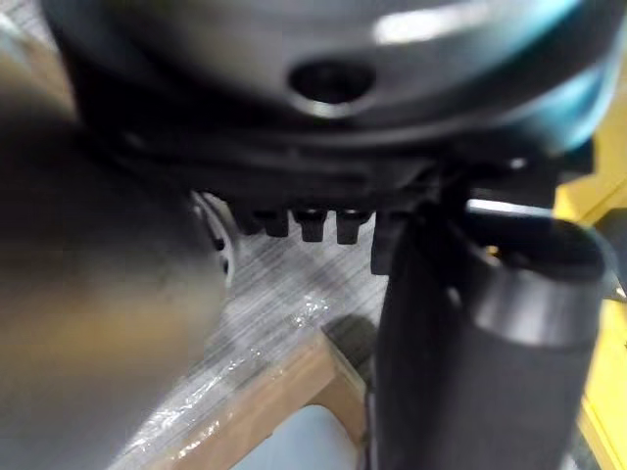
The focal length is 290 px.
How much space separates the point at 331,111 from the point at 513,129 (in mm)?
27

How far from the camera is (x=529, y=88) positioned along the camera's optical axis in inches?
1.54

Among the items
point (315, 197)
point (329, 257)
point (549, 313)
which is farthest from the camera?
point (329, 257)

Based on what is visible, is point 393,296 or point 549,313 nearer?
point 549,313

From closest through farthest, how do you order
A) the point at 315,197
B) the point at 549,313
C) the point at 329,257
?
the point at 549,313
the point at 315,197
the point at 329,257

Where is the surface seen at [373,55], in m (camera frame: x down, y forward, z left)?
(-0.026, 0.038, -0.006)

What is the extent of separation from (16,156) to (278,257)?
1.589 feet

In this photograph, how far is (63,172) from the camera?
1.91 inches

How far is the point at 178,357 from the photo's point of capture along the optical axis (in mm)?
64

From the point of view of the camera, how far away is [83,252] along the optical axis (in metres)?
0.049

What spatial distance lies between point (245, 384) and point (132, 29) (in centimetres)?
57.4

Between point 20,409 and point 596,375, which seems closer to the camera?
point 20,409

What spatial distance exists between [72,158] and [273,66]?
0.040 m

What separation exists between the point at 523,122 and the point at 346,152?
0.026 metres

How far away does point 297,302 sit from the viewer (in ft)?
1.747

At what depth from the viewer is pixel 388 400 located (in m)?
0.064

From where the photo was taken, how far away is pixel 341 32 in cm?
3.7

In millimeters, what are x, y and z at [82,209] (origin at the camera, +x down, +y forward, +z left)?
(-8, 50, 42)

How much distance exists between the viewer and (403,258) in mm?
64

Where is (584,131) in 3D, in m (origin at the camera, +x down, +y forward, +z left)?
(-0.018, 0.043, -0.038)

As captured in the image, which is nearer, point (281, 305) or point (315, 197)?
point (315, 197)

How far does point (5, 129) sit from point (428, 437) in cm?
8.7

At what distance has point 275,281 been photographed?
0.529m
